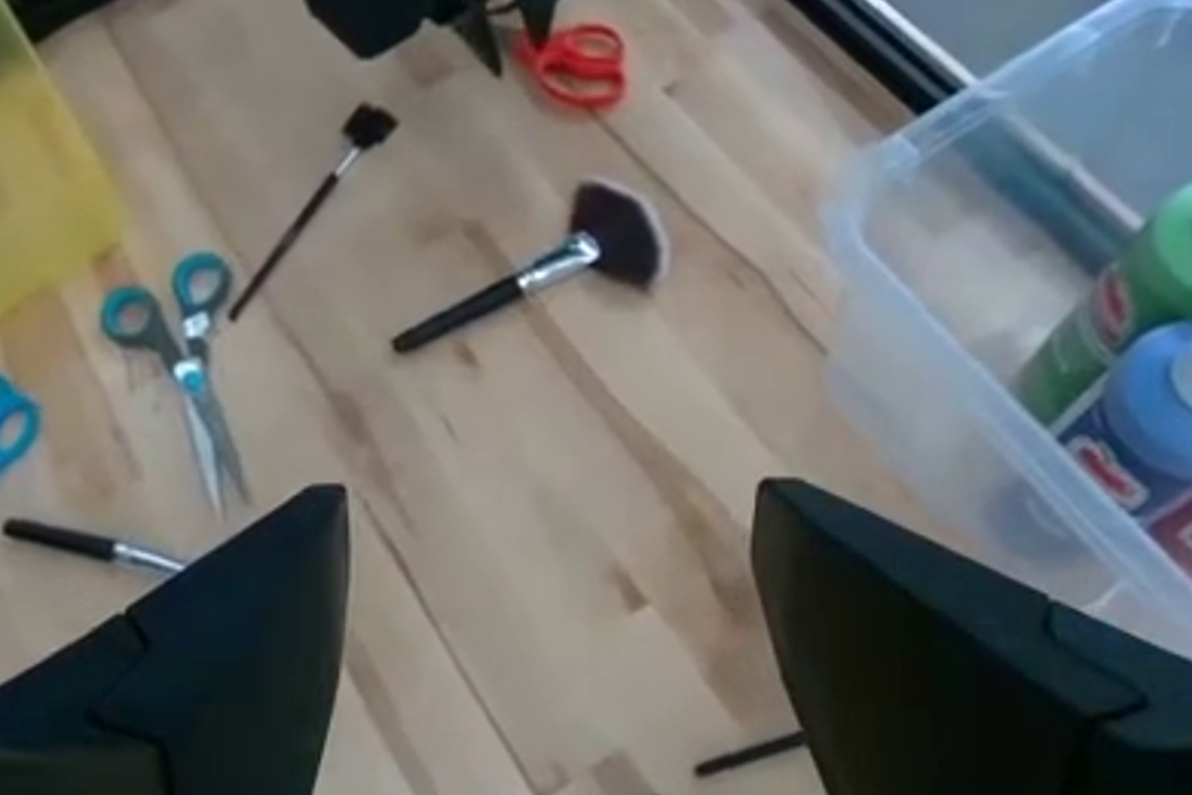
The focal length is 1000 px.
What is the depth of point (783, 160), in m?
0.536
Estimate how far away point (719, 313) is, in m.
0.502
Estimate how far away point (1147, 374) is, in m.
0.318
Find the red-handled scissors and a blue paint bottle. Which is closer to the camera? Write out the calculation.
Red-handled scissors: at (579, 65), depth ~ 57.6 cm
Blue paint bottle: at (1181, 417), depth ~ 30.9 cm
Comparison: 30.9 < 57.6
Closer to the camera: blue paint bottle
